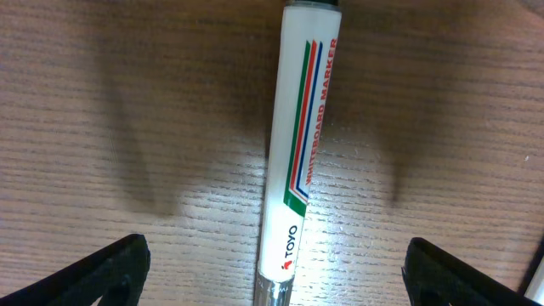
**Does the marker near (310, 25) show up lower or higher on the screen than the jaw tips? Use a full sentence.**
The marker near (310, 25) is higher in the picture.

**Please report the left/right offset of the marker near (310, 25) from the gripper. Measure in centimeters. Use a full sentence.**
The TCP must translate sideways to align with the marker near (310, 25), by 1.0cm right.

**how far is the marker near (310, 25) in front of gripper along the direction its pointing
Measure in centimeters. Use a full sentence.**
For the fingertips to be even with the marker near (310, 25), the arm must advance 0.7cm.

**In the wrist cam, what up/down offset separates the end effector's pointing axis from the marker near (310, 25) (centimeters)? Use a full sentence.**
In the gripper's own frame, the marker near (310, 25)'s up/down displacement from the approach line is 7.1cm up.

